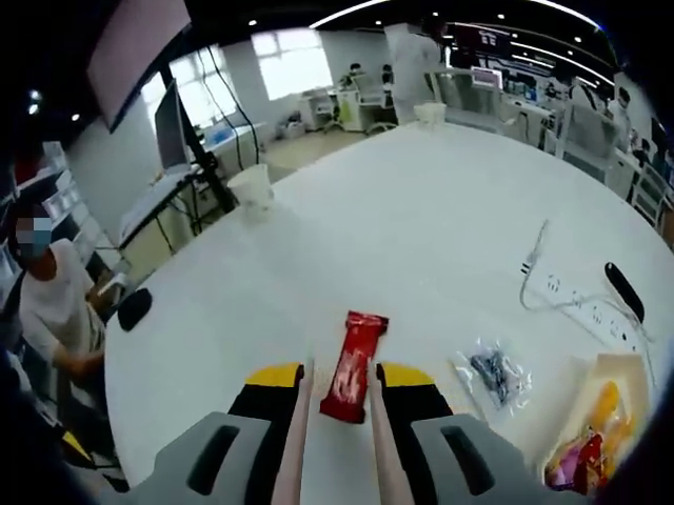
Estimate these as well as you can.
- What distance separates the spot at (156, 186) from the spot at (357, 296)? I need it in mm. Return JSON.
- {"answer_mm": 724}
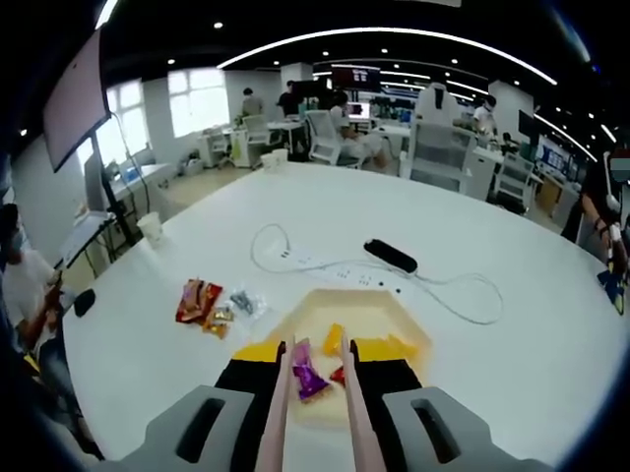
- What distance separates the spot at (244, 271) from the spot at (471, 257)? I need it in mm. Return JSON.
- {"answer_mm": 497}
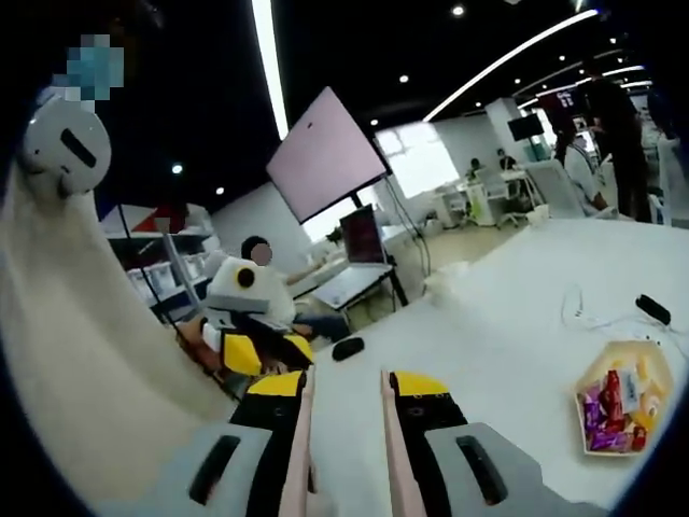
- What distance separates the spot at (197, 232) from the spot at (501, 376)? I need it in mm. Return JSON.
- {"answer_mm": 3163}
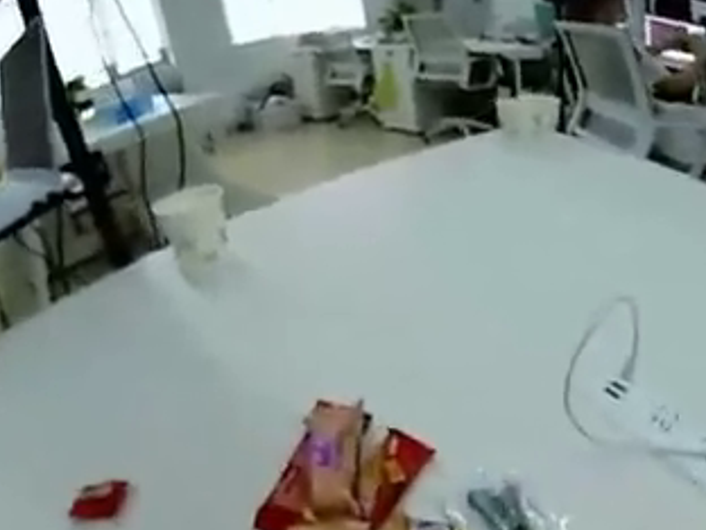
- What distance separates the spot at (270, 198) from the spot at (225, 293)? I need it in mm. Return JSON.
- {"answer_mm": 2507}
